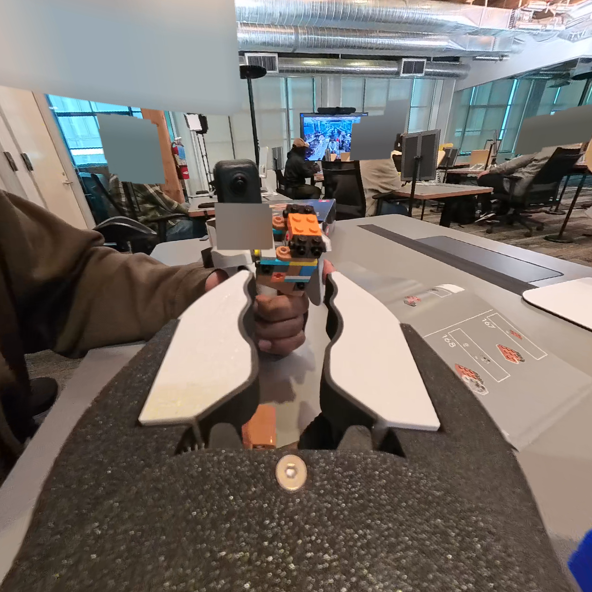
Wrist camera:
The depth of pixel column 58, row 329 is 30.2 centimetres.
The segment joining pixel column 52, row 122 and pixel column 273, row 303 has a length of 454.0 centimetres.
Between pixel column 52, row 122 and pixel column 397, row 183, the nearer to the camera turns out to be pixel column 397, row 183.
